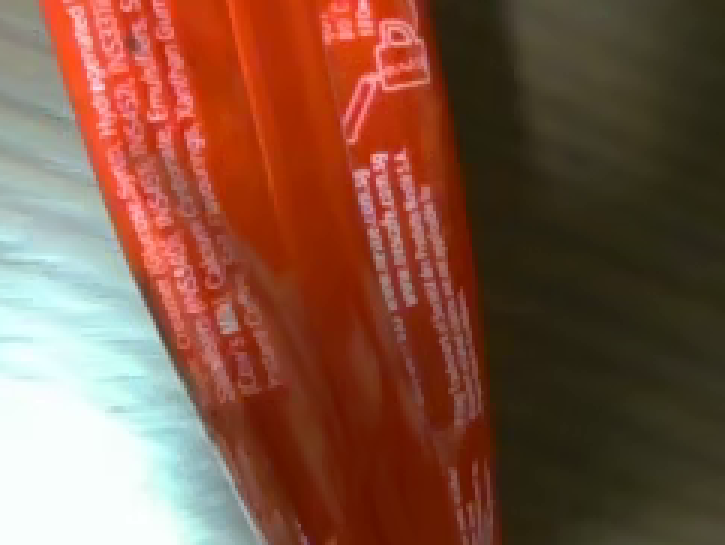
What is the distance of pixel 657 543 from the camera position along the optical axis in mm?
109

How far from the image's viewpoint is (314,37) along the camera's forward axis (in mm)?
78

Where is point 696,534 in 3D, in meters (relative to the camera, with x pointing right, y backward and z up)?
(0.039, -0.109, -0.030)

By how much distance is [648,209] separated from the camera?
0.338 ft

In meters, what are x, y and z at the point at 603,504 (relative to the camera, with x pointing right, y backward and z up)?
(0.027, -0.108, -0.026)

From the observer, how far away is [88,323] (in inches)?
4.11

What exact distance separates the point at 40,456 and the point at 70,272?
0.068 feet

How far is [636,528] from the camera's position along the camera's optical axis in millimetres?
108

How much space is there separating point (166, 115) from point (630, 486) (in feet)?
0.21

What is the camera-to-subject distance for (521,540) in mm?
108

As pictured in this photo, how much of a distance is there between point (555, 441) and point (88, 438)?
0.168 feet

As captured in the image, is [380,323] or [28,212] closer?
[380,323]

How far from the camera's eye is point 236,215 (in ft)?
0.25

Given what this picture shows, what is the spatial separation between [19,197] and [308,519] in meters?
0.05

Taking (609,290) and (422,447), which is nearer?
(422,447)

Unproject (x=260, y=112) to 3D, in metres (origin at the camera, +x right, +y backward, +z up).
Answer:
(-0.008, -0.077, 0.012)

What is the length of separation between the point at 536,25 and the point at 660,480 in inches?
2.02

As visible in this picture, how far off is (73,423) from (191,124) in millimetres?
44

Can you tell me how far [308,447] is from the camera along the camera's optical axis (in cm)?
7.8

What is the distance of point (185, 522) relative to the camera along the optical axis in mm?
108
